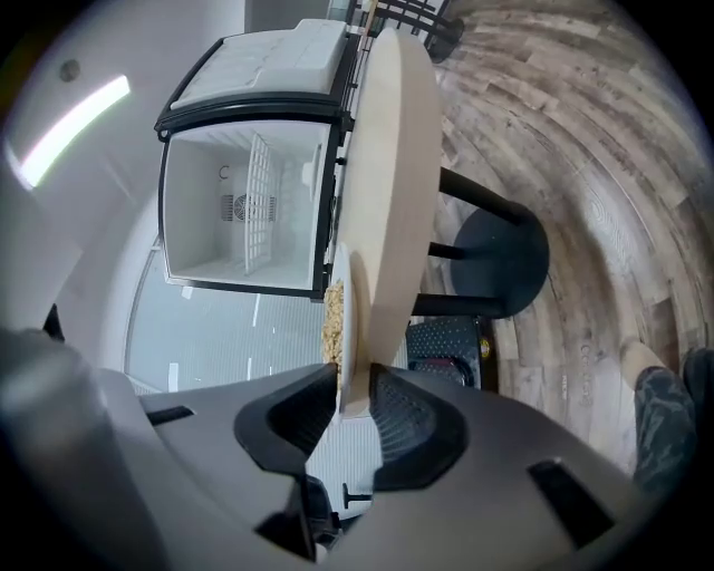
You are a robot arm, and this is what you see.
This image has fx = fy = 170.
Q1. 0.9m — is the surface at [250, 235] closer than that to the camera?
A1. Yes

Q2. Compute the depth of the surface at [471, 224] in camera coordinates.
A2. 0.788m

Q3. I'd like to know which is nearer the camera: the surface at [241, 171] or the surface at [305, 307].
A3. The surface at [241, 171]

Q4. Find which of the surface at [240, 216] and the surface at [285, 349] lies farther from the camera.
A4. The surface at [285, 349]

